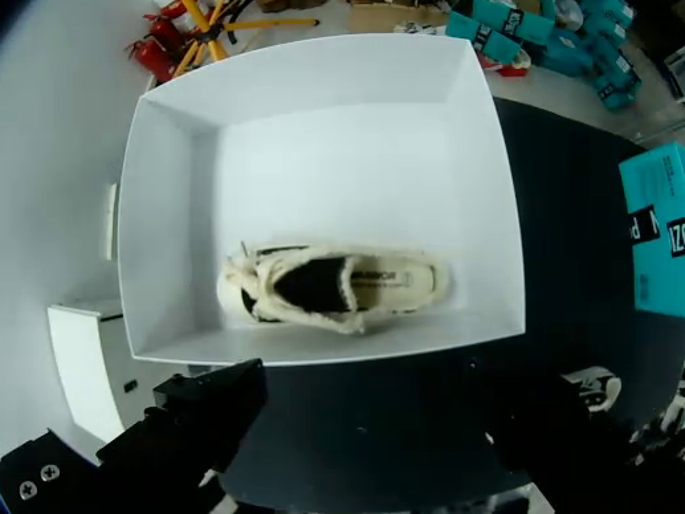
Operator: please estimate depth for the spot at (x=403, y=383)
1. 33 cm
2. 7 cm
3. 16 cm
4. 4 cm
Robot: 1
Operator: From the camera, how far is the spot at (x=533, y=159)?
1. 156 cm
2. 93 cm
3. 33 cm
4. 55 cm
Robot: 3
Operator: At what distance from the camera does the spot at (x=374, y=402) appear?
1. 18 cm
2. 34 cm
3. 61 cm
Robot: 2
